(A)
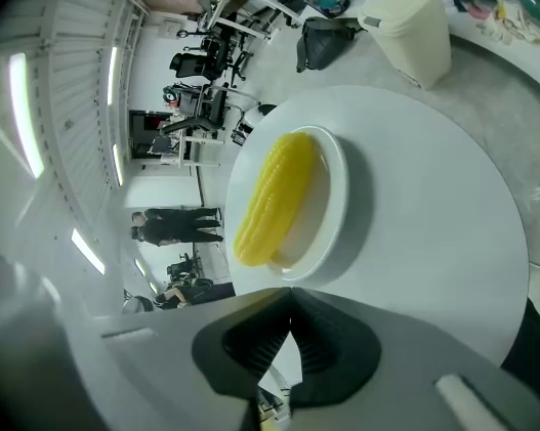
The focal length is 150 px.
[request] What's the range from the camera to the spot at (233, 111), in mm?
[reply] 2128
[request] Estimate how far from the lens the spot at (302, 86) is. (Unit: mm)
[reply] 921
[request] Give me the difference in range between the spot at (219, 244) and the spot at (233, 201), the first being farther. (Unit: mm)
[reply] 2792
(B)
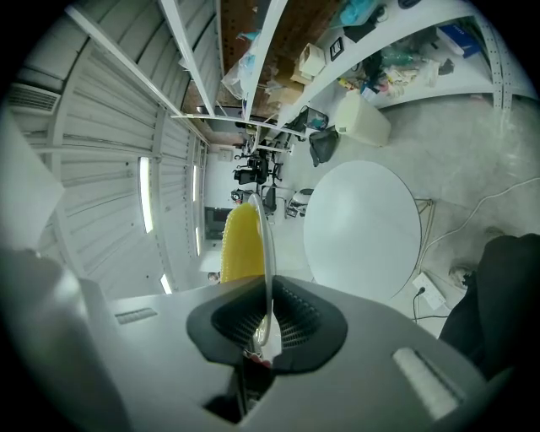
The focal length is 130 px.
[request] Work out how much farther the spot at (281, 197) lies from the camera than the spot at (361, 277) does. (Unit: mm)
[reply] 2218
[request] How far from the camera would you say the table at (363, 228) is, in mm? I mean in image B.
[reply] 319
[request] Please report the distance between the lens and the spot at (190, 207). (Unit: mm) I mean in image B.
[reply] 4013
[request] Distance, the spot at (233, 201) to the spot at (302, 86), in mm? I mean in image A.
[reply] 1128
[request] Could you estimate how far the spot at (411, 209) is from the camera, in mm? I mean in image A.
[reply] 72
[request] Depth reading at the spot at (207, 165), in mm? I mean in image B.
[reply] 4394
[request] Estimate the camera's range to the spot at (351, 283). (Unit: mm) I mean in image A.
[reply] 116
